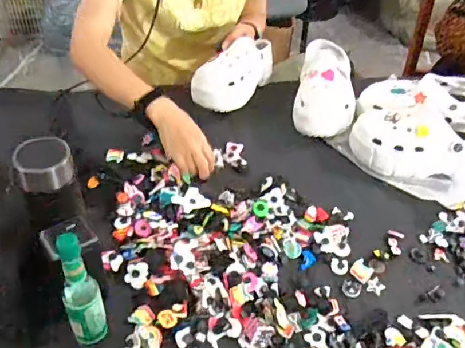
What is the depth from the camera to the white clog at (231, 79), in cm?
94.0
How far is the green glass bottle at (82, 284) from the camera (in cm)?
50.3
